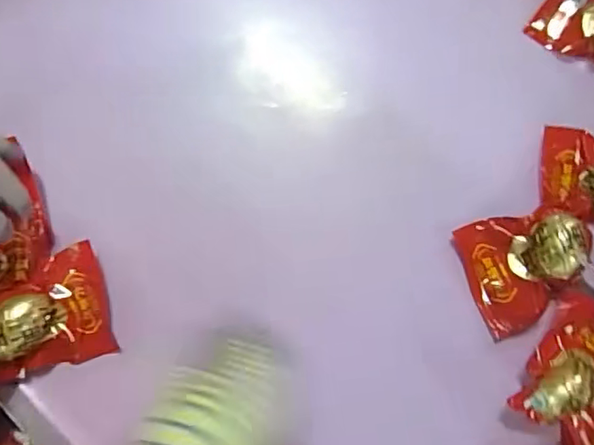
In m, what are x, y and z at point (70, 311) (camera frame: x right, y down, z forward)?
(-0.191, 0.075, 0.466)

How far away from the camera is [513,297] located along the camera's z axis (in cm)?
45.8

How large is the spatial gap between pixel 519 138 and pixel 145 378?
399 millimetres

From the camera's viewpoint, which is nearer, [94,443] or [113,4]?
[94,443]

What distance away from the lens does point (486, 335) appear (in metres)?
0.492

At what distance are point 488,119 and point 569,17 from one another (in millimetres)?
126

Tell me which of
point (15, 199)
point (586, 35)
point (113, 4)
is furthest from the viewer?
point (113, 4)

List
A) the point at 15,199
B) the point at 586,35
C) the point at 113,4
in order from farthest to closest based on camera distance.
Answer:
the point at 113,4 → the point at 586,35 → the point at 15,199

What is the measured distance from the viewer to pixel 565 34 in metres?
0.488

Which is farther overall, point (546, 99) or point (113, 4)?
point (113, 4)

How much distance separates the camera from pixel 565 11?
49.2cm

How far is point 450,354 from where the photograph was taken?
50.2 centimetres

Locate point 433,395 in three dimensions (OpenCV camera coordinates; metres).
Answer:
(0.125, 0.158, 0.500)

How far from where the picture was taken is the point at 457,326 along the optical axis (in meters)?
0.500

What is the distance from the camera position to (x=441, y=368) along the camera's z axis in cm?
50.3

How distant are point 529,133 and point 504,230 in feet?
0.301

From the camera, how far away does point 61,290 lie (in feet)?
1.523

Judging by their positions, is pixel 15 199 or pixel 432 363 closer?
pixel 15 199

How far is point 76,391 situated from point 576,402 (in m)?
0.406

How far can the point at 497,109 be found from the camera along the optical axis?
0.482 metres

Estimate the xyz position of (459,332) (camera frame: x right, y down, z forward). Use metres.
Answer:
(0.149, 0.101, 0.499)

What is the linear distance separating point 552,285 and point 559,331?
0.038m
